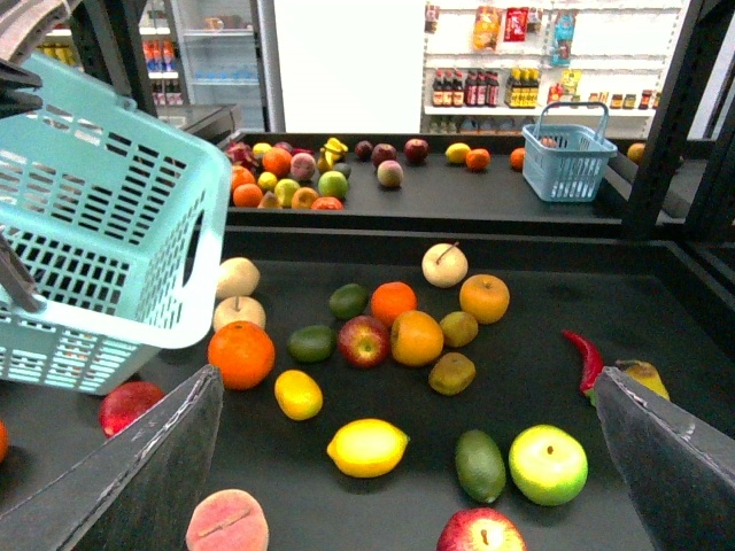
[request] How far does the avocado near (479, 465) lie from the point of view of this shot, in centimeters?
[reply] Approx. 52.5 cm.
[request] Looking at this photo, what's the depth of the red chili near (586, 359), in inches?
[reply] Approx. 28.7 in.
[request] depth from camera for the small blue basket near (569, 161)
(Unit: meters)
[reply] Approx. 1.395 m.
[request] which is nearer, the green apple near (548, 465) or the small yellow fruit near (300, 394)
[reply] The green apple.
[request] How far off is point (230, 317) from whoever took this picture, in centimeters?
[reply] Approx. 73.5 cm.
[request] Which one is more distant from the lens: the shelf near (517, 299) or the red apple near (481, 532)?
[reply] The shelf.
